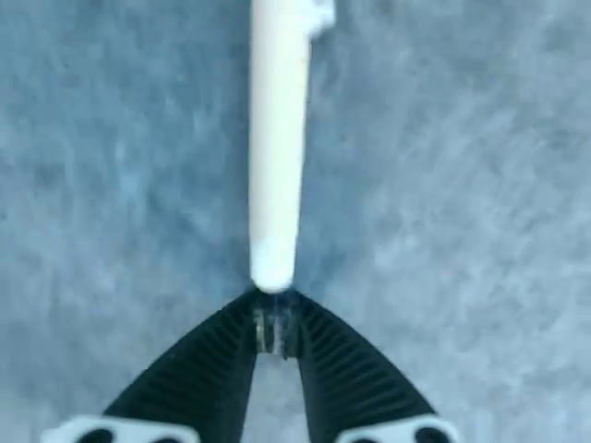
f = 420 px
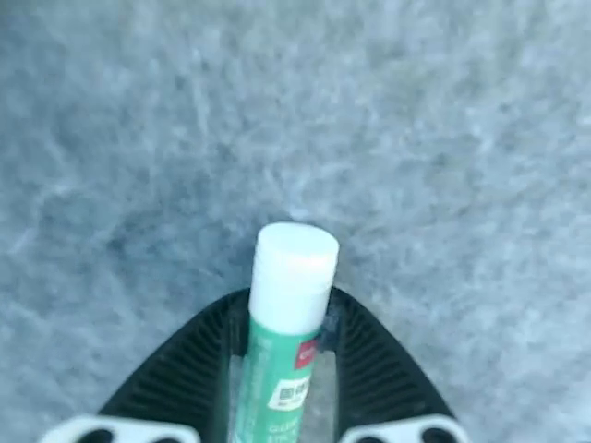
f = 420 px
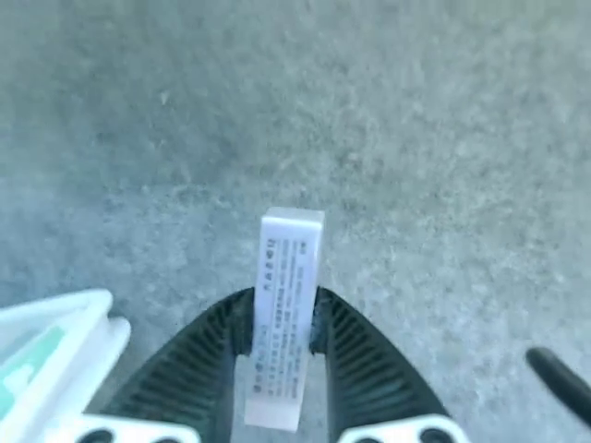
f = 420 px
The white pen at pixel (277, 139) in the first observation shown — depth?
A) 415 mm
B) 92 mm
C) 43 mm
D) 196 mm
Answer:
B)
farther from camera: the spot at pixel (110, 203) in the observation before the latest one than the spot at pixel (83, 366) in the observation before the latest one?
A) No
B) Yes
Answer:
A)
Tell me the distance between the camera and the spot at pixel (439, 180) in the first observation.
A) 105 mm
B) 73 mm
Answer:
A)
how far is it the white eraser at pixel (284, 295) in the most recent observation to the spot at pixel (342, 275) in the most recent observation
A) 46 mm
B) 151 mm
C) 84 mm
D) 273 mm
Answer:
C)
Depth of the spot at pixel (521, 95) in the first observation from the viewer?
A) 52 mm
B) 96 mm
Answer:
B)
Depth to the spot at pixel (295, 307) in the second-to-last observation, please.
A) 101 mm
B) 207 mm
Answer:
A)
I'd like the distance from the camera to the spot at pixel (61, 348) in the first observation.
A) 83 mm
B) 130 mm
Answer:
B)
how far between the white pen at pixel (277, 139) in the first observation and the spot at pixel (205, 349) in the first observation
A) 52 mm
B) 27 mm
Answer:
A)
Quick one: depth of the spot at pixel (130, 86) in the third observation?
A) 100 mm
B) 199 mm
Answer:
B)
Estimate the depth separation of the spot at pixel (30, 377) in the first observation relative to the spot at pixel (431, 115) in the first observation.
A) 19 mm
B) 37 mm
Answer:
B)
